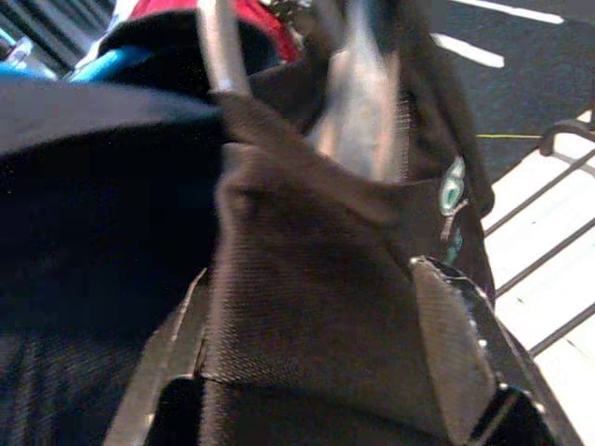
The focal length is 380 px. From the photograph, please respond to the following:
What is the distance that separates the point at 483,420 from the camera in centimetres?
6.8

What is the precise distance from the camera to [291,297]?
0.077 metres

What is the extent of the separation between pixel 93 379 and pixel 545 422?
8.9 cm

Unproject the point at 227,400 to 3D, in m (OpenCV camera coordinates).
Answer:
(-0.012, 0.029, 0.061)

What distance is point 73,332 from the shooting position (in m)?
0.085

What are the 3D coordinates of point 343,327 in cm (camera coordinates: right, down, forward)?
(1.0, 2.4, 8.6)

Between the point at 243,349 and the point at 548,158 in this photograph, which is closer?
the point at 243,349

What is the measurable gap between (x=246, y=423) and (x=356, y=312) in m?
0.038

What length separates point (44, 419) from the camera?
7.9 cm

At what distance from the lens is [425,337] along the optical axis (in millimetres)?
92

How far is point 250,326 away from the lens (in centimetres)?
6.8

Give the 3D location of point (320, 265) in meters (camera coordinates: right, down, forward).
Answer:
(0.004, 0.010, 0.085)

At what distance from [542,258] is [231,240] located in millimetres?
905

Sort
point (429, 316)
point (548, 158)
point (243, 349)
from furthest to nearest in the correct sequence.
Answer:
1. point (548, 158)
2. point (429, 316)
3. point (243, 349)

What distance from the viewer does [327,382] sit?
78 mm

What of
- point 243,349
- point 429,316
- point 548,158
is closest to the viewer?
point 243,349

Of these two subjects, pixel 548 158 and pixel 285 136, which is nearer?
pixel 285 136

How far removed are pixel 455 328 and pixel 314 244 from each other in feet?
0.112

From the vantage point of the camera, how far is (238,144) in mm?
80

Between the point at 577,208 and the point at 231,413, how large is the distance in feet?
3.221

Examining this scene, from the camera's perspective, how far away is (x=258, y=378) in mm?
66

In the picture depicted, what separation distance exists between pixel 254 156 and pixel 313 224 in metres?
0.020

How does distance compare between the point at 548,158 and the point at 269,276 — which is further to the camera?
the point at 548,158
